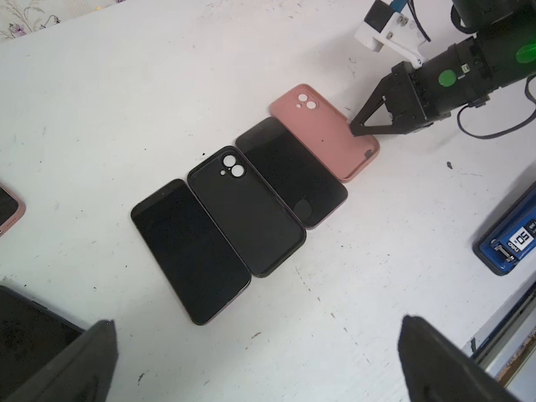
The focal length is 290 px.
Query: Which way should the dark phone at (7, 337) slide to reach the farther side edge of the photo, left or right?
Result: Right.
Query: In an upside-down mirrored copy of this picture, flipped only top to bottom, which half holds the dark phone: left or right?
Result: Left.
